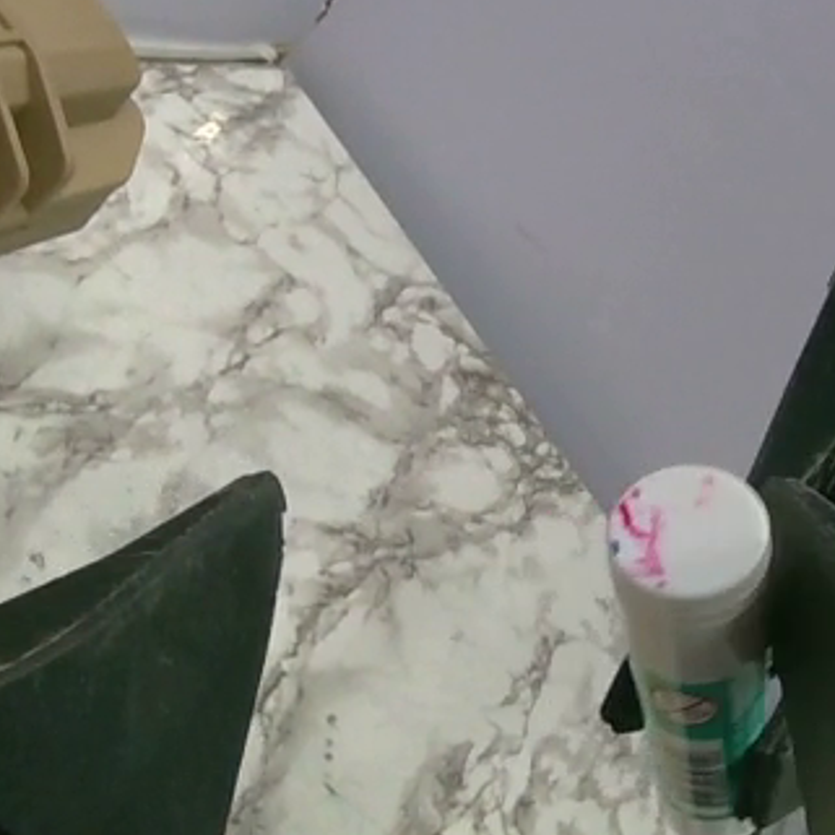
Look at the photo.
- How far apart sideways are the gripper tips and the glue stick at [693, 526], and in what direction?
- From here, 2 cm to the right.
